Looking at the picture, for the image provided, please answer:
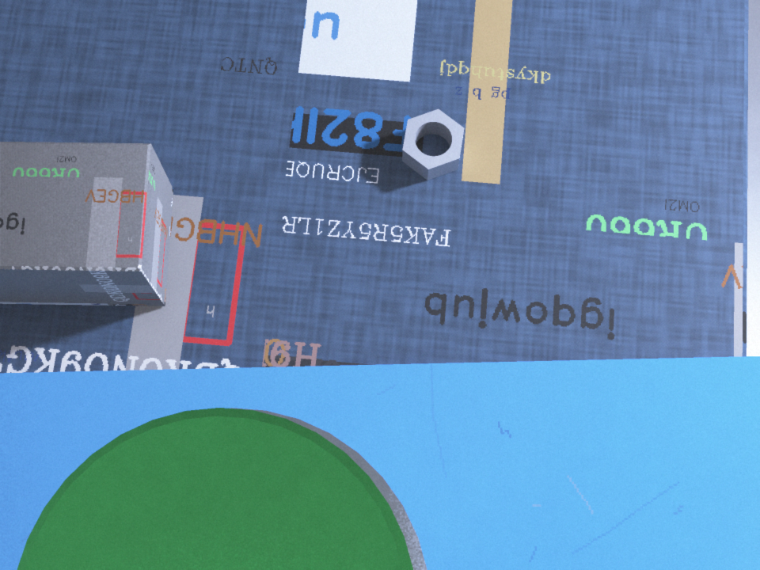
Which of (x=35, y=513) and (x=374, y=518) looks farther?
(x=35, y=513)

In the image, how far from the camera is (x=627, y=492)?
0.37 metres

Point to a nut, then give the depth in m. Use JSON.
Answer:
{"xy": [435, 127], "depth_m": 0.399}

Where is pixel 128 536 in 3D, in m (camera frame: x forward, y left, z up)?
(0.215, 0.046, -0.046)

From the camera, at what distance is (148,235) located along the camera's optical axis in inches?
14.14

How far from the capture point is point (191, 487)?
0.22m

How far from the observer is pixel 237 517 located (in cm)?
21.6

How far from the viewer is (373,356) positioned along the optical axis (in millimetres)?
383

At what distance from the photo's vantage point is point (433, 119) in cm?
39.5

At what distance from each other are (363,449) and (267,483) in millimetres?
155

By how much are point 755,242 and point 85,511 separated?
1.23 meters

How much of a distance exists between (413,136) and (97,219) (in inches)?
4.27

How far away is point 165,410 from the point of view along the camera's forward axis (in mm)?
375

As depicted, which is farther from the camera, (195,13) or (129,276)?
(195,13)

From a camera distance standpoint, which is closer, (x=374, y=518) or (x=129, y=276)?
(x=374, y=518)

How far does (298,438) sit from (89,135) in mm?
219

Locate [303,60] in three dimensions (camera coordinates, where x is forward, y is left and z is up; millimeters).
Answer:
(413, 27, 79)

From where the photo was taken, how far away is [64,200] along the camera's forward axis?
1.165ft
